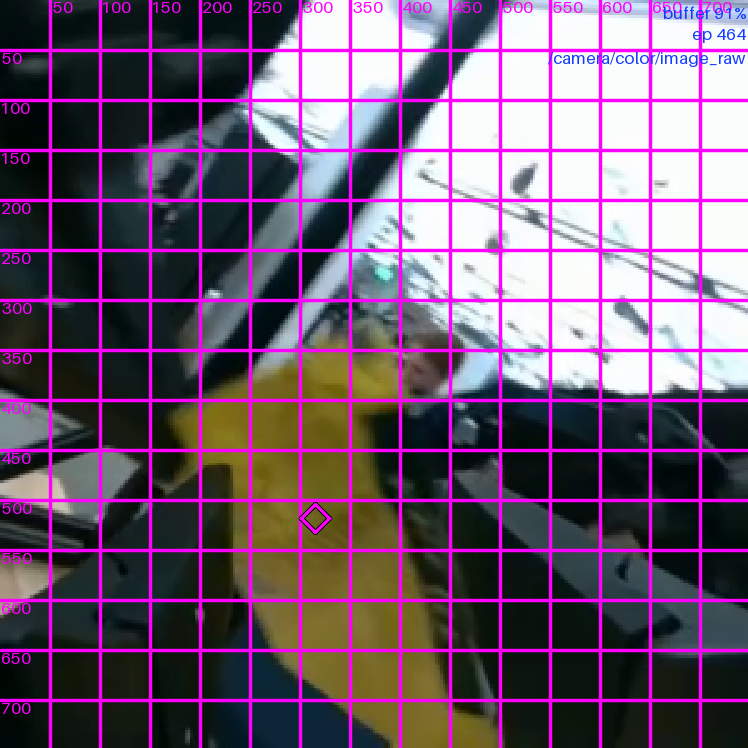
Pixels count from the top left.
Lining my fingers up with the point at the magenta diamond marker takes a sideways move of 0.5 cm to the left.
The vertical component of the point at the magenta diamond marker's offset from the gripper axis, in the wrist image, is 1.1 cm down.
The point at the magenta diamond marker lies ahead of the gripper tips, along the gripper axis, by 1.2 cm.
